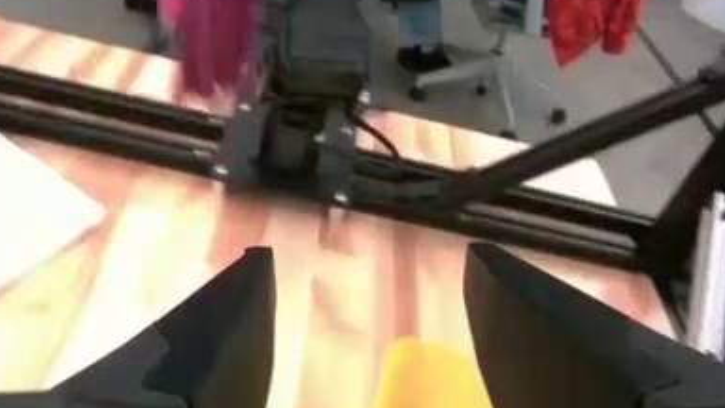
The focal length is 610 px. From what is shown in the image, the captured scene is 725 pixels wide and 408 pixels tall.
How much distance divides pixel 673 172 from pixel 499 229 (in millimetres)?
2344

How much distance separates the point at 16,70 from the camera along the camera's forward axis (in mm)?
559

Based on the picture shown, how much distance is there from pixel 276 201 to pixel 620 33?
1967 mm

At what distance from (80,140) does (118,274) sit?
158 mm

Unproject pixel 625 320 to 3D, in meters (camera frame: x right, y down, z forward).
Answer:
(0.032, 0.014, 0.080)

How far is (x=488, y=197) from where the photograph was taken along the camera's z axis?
609 millimetres

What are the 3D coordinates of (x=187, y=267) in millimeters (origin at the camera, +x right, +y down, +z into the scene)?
(-136, 49, 467)

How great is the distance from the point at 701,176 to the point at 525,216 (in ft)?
0.50

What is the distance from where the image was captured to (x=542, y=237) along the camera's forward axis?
0.59 metres

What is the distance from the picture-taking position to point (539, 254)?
0.59m

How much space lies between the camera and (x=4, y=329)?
385 millimetres

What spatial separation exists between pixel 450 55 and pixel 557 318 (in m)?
2.60

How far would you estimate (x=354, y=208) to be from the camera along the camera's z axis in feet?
1.86

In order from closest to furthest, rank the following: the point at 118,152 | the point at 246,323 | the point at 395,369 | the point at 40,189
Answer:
the point at 246,323 → the point at 395,369 → the point at 40,189 → the point at 118,152

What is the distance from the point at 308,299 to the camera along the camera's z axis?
47.6 cm

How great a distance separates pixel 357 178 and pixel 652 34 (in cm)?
387.7

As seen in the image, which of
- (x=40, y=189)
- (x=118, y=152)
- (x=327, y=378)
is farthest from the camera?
(x=118, y=152)

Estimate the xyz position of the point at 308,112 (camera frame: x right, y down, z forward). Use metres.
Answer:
(-0.047, -0.078, 0.514)

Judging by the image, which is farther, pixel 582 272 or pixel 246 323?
pixel 582 272

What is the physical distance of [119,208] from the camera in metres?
0.49

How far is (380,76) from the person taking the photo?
2543 mm

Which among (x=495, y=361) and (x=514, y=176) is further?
(x=514, y=176)
